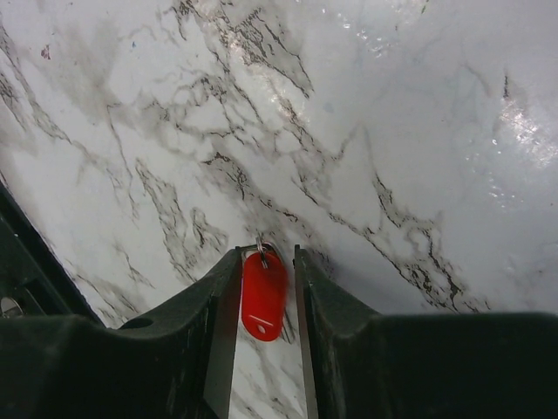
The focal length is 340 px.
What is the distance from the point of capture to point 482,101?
0.109 meters

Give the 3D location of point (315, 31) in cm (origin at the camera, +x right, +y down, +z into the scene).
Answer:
(1.2, -6.5, 12.4)

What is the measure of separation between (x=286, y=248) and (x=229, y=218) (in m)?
0.031

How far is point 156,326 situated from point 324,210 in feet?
0.285

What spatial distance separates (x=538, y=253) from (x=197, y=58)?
0.151 metres

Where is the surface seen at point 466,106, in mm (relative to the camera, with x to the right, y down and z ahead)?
(61, -34, 111)

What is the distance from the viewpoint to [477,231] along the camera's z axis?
0.394 ft

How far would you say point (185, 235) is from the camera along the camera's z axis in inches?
7.02

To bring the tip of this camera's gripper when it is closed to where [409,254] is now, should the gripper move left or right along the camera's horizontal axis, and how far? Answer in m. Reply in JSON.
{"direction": "right", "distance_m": 0.056}

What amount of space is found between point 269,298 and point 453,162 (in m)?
0.095

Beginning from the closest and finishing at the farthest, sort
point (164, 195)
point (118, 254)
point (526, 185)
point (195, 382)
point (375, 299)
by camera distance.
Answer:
point (195, 382) < point (526, 185) < point (375, 299) < point (164, 195) < point (118, 254)

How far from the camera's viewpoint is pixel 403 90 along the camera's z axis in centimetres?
11.8

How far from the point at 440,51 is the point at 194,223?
0.128m

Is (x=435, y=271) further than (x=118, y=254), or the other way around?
(x=118, y=254)

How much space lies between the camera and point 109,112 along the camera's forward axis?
0.177 meters

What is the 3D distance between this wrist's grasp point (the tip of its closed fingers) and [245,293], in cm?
2.5

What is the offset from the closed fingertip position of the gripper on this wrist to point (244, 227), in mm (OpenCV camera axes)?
(-11, -12, 12)

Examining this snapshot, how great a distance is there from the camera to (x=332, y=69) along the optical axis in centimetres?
12.5

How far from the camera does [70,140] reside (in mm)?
196

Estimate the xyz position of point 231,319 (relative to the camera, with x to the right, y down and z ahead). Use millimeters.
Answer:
(-16, 36, 113)

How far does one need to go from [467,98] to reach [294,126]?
0.203ft

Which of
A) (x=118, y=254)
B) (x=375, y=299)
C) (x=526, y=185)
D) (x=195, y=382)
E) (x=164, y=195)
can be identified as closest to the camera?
(x=195, y=382)

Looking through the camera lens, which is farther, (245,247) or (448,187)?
(245,247)

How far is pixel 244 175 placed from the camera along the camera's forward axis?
154mm

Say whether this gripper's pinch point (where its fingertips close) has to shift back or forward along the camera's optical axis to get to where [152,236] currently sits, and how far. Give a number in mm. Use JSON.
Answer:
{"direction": "forward", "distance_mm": 40}

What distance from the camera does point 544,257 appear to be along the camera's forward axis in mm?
114

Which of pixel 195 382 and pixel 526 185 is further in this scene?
pixel 526 185
